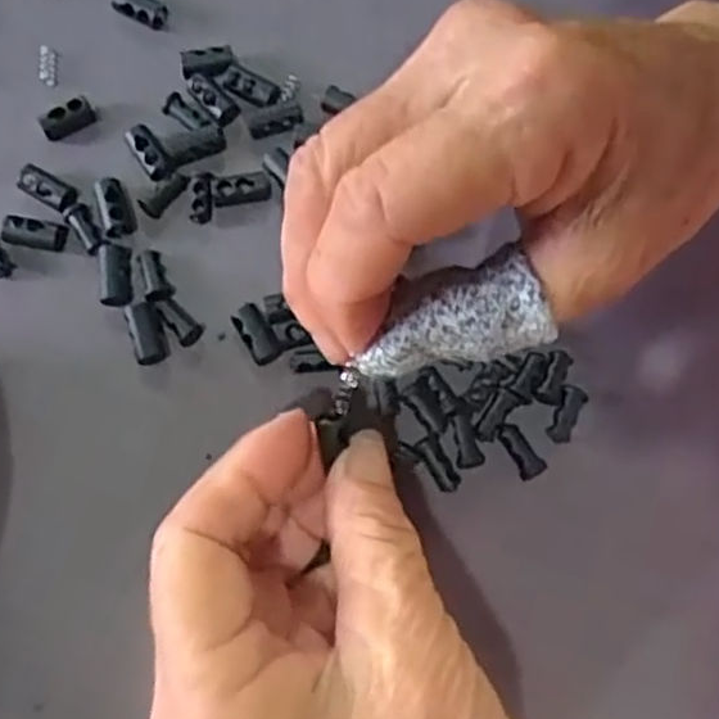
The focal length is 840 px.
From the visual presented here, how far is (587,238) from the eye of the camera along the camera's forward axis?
0.182 metres

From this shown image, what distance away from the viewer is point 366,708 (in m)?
0.164

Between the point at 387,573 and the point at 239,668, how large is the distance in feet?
0.124

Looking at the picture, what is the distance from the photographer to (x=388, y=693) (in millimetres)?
164

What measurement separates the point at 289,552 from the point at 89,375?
0.088 metres

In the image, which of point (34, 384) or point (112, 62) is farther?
point (112, 62)

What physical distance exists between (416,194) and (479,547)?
0.121 metres

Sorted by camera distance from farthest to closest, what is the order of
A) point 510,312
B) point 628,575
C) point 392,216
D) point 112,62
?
point 112,62, point 628,575, point 510,312, point 392,216

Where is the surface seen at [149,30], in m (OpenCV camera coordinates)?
(-0.074, -0.116, 0.293)

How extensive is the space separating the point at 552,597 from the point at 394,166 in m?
0.137

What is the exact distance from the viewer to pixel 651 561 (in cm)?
24.2

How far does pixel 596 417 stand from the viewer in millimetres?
258

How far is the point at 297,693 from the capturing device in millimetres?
164

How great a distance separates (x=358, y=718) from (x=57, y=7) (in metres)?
0.259

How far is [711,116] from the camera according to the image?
0.183 meters

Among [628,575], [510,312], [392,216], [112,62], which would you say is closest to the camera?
[392,216]

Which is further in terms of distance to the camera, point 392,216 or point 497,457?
point 497,457

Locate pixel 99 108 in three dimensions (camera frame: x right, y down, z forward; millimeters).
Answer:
(-89, -86, 283)

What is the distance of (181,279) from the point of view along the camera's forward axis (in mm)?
268

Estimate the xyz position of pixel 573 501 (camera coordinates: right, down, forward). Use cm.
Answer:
(6.3, 4.2, 24.9)

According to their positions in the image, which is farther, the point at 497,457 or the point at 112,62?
the point at 112,62

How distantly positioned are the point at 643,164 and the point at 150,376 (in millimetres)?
155

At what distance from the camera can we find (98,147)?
0.911ft
